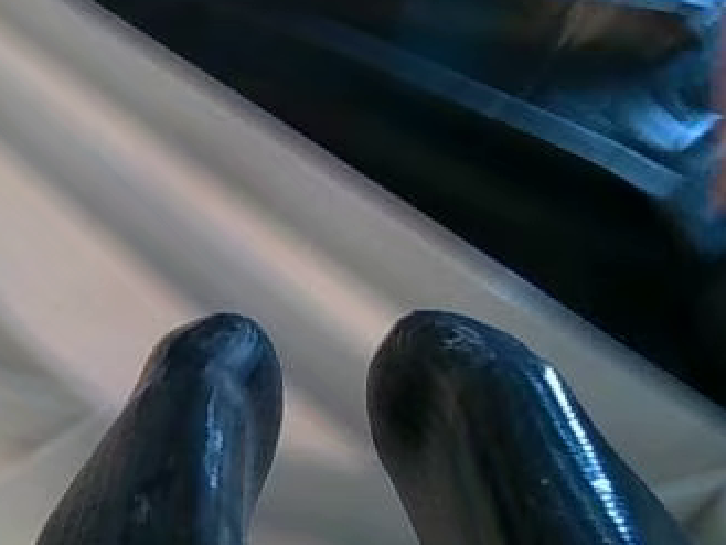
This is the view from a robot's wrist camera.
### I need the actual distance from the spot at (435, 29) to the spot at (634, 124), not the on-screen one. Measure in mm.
92 mm

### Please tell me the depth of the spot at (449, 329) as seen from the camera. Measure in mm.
88 mm

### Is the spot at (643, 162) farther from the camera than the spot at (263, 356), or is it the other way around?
the spot at (643, 162)

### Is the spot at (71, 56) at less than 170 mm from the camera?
no

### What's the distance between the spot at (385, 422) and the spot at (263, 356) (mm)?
16 mm

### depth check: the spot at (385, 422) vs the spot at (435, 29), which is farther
the spot at (435, 29)

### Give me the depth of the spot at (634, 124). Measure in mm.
350 mm

